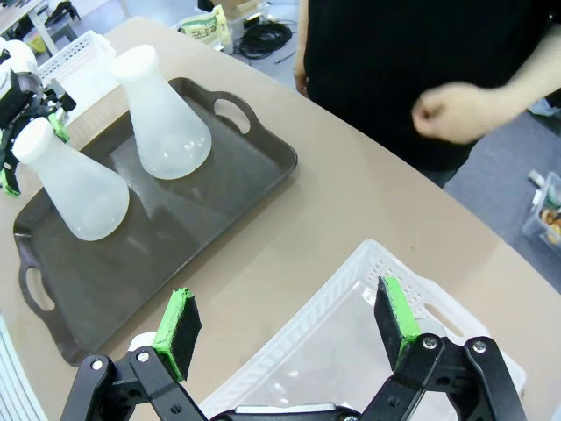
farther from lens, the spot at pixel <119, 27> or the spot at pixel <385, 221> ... the spot at pixel <119, 27>
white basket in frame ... true
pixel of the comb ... can't see any comb
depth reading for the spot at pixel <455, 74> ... 334 mm
